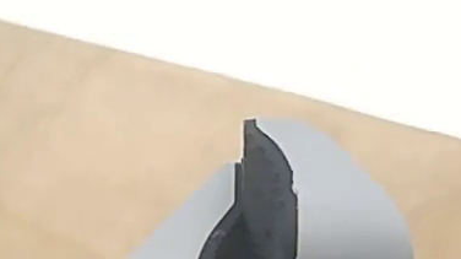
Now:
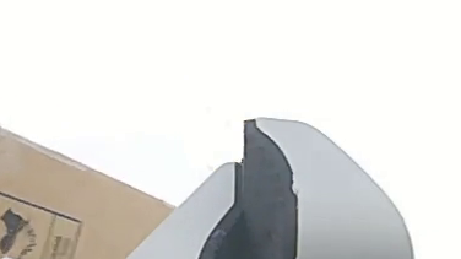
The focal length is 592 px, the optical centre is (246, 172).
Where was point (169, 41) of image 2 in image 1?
out of view
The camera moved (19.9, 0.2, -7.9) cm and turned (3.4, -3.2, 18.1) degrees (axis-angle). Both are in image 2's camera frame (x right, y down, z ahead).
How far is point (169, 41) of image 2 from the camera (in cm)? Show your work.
Same point in image 1: out of view, so can't triangulate
Estimated depth ≈ 44.5 cm
